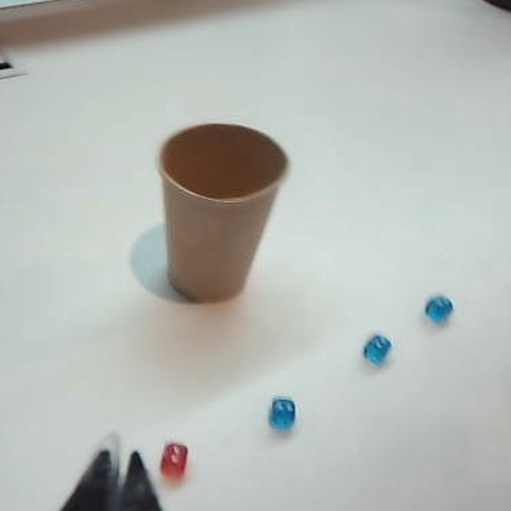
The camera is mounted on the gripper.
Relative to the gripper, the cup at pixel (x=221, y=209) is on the right.
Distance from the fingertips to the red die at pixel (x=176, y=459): 20.4 centimeters.
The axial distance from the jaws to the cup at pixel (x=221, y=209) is 21.2 centimeters.
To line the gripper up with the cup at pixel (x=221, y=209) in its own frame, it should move 3.0 centimeters to the right and 6.1 centimeters down.
